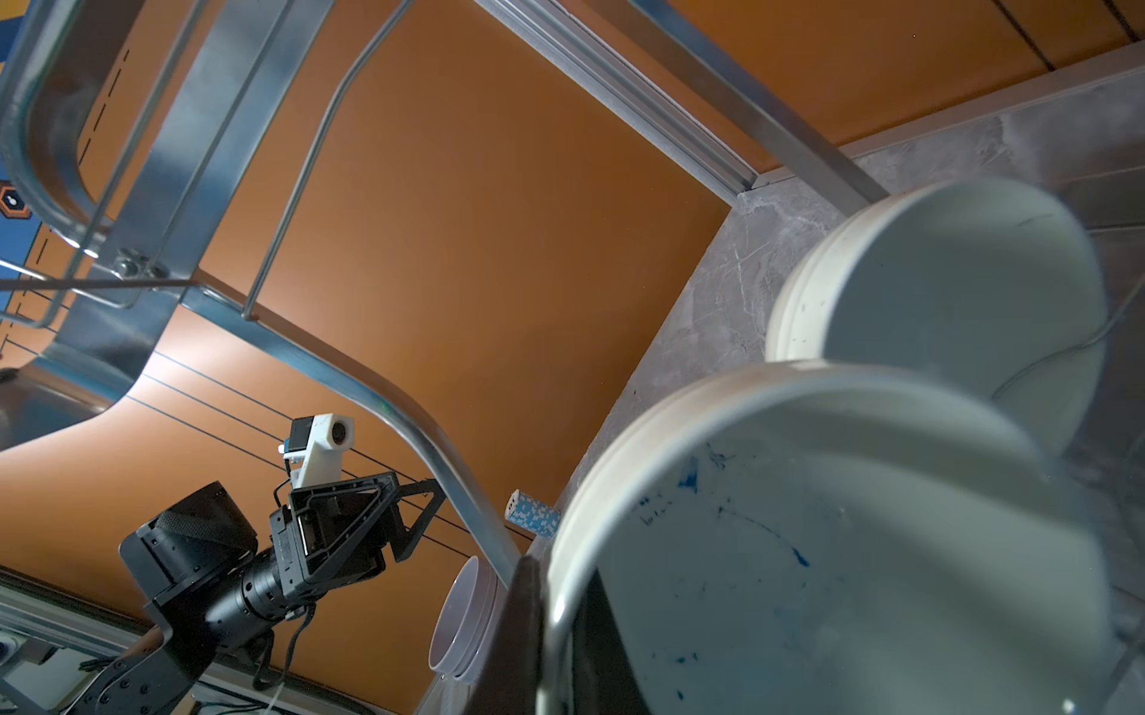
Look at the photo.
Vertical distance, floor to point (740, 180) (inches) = 0.0
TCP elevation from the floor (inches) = 7.3
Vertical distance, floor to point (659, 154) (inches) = 4.6
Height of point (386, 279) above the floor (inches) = 14.0
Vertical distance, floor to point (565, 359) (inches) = 3.0
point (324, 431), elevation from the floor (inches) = 11.5
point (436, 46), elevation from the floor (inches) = 17.4
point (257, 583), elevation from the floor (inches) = 10.6
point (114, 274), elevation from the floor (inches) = 13.7
